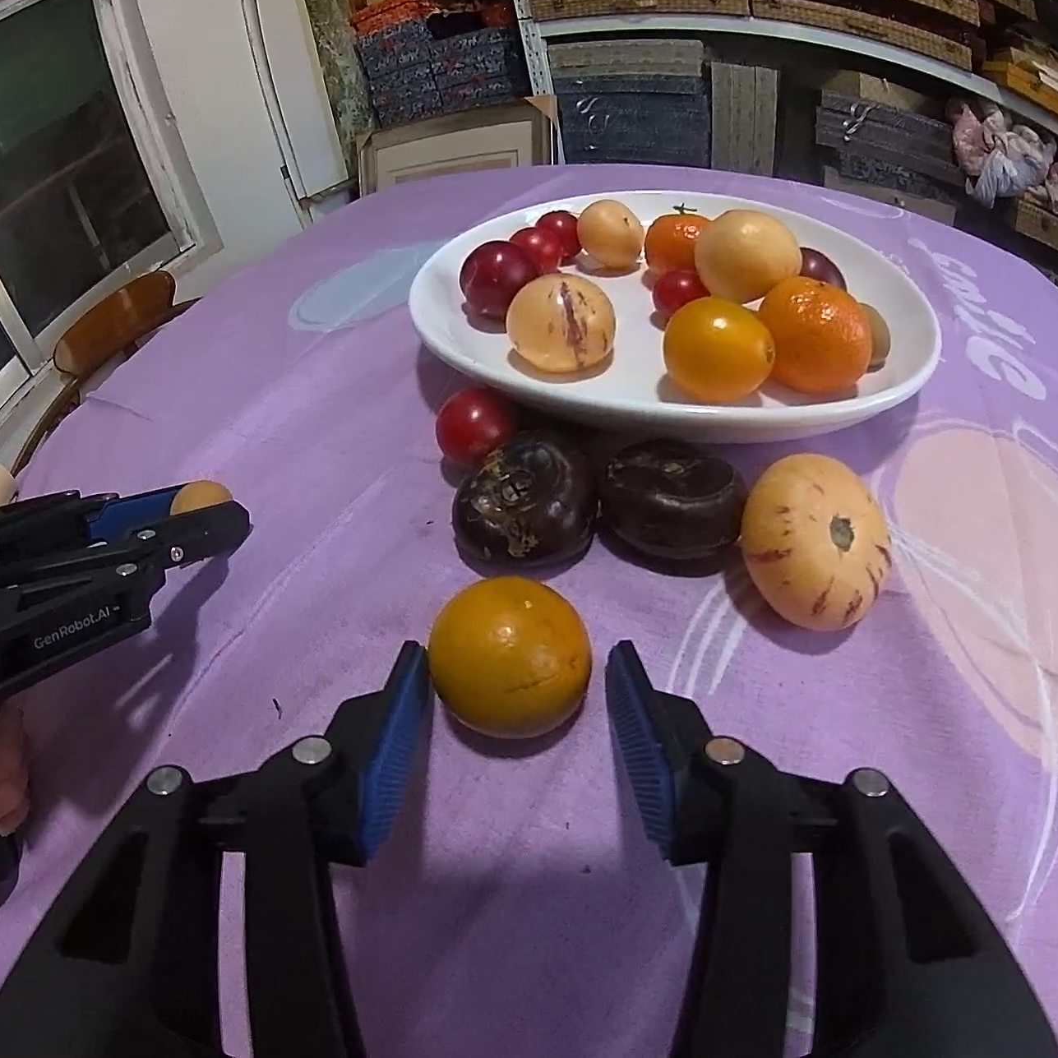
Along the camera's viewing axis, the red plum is 166 mm out.
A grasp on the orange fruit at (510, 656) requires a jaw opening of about 37 mm.
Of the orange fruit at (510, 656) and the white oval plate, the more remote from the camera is the white oval plate.
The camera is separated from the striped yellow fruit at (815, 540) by 108 mm.
